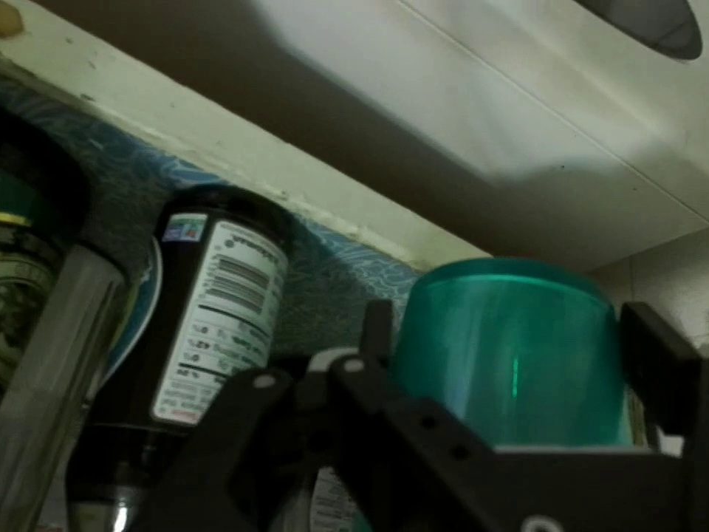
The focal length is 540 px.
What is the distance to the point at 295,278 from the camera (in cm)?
24.3

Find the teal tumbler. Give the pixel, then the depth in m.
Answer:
(512,365), 0.140 m

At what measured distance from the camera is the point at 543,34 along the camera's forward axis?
0.745 ft

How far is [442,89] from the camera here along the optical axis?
258mm

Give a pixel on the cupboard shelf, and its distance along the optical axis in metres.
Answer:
(259,159), 0.184 metres

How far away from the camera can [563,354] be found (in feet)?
0.47

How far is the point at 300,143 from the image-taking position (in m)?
0.32

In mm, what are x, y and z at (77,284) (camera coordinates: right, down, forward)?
(-113, 8, 234)

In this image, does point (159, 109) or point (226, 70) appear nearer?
point (159, 109)

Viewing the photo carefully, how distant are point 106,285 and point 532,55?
0.21 m

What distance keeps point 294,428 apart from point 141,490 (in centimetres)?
5.6

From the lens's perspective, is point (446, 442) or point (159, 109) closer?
point (446, 442)

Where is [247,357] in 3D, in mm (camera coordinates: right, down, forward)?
(-32, 28, 167)

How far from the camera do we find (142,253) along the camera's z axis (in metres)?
0.24

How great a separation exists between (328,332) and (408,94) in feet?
0.43

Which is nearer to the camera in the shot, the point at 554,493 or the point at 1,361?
the point at 554,493

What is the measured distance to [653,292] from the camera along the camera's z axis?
0.41 meters

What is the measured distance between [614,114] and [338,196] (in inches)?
5.87

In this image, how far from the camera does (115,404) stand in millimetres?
149
